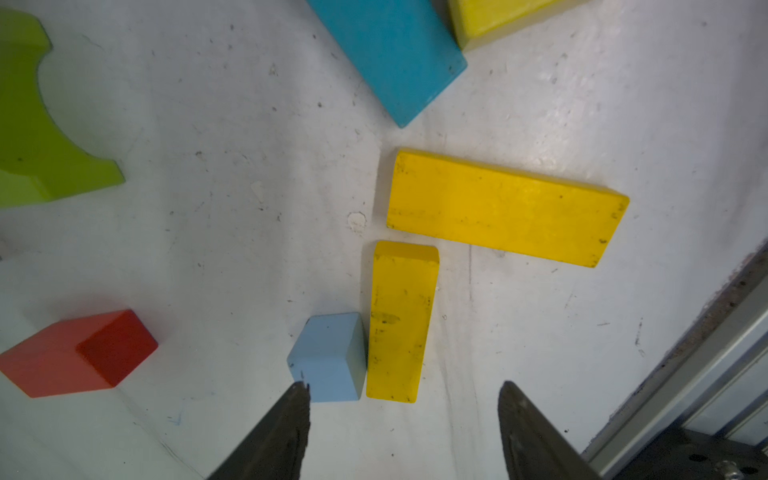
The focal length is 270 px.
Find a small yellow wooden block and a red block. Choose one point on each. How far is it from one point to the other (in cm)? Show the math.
Small yellow wooden block: at (406, 265), depth ≈ 11.7 cm
Red block: at (81, 355), depth ≈ 13.4 cm
Gap in the image plane ≈ 16.7 cm
Depth gap = 13.4 − 11.7 = 1.7 cm
Total distance = √(gap in the image plane² + depth gap²) = √(16.7² + 1.7²) = 16.8 cm
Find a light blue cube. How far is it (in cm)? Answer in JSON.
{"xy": [326, 357], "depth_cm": 12.3}
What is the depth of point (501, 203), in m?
0.102
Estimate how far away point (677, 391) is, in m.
0.162
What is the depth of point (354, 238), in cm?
12.9
